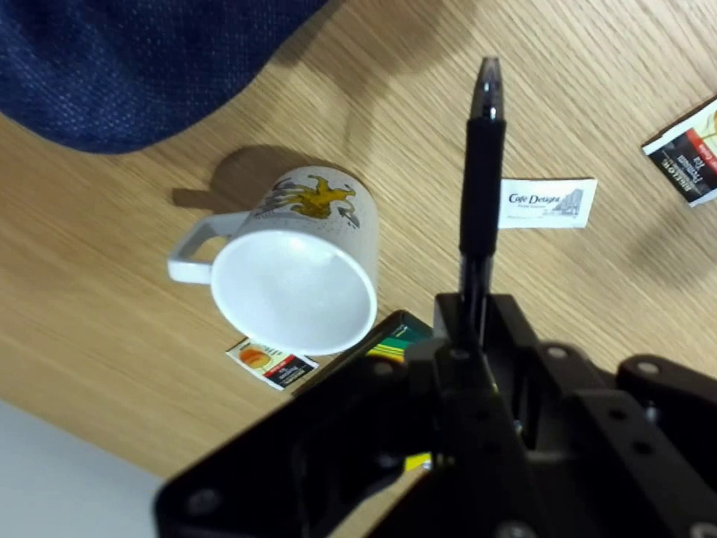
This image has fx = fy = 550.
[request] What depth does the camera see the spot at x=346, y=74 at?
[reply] 31.0 centimetres
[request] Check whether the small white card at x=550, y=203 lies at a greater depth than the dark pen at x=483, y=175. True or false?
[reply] true
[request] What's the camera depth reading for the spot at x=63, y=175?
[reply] 39.2 centimetres
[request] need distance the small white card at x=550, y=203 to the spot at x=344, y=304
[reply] 14.2 centimetres
